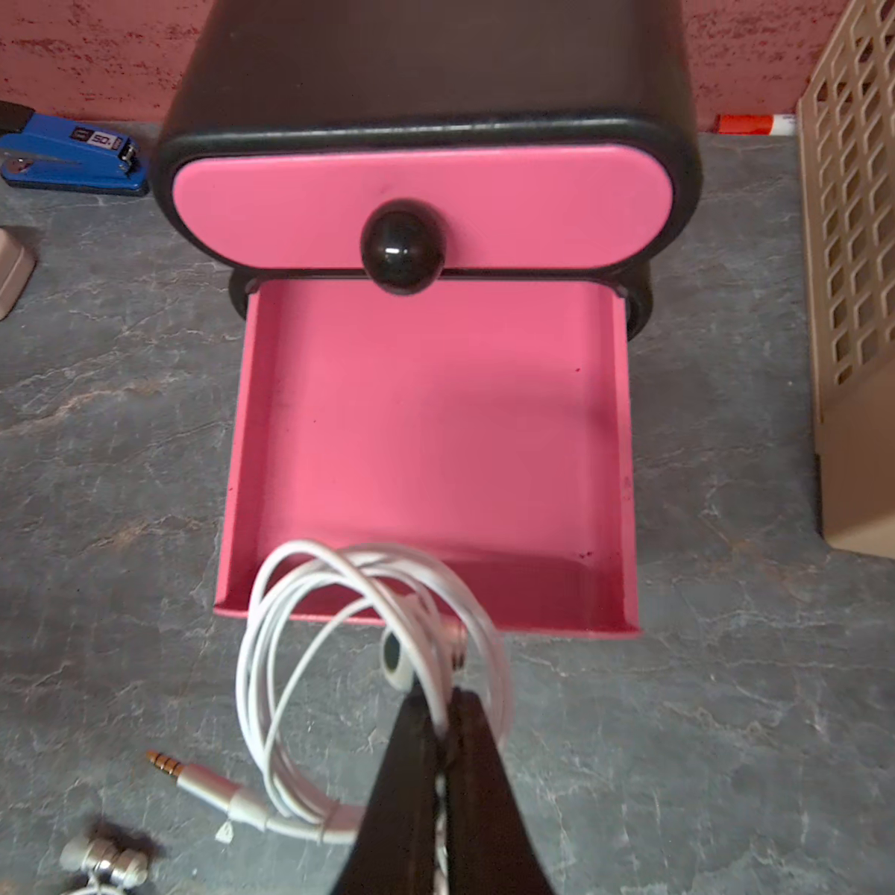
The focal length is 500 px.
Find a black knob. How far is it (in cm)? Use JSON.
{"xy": [402, 240], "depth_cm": 16.9}
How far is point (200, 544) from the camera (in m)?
0.31
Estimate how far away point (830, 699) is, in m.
0.24
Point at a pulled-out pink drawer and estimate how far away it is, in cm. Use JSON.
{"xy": [432, 415], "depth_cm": 24.9}
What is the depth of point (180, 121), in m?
0.17
